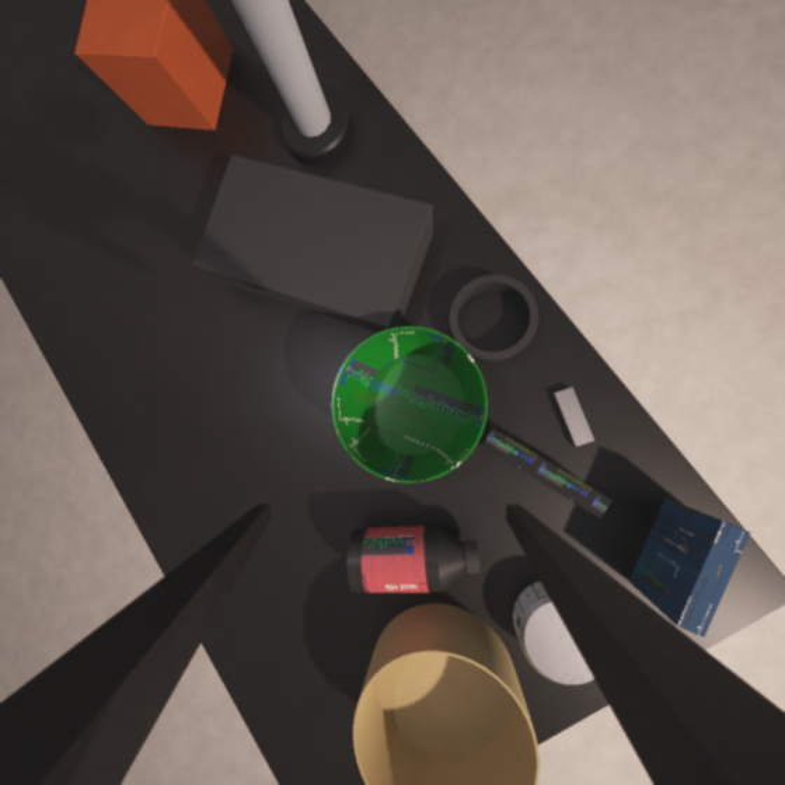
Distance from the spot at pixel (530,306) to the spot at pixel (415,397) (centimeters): 15.8
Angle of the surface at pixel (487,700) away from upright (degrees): 90
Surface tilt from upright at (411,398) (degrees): 90
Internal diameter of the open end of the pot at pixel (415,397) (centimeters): 14.2
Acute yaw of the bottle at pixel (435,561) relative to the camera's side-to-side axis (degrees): 5
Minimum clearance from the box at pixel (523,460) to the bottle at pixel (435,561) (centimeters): 8.7
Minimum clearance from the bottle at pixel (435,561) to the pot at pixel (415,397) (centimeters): 6.1
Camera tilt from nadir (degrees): 9
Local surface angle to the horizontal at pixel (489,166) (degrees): 0
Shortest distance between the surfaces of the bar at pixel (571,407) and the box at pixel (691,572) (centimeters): 9.1
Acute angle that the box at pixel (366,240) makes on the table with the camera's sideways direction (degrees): 20
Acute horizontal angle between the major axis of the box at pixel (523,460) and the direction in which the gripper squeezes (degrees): 32
